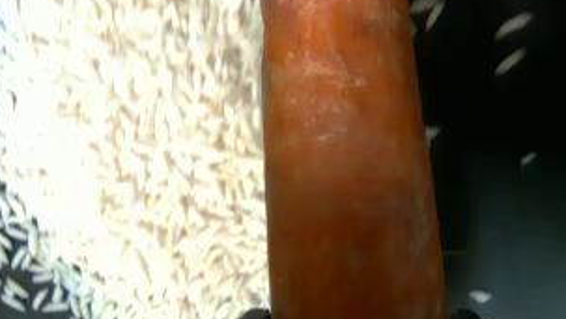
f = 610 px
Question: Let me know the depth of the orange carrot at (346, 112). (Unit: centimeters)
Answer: About 8.6cm from the camera.

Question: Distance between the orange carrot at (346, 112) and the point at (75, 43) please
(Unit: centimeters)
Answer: I get 9.3cm.

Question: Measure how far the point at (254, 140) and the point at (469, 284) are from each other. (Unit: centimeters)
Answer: About 6.0cm.

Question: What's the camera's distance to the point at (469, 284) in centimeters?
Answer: The depth is 13.7cm.

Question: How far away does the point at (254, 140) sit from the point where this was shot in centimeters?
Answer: Roughly 14.3cm from the viewpoint.

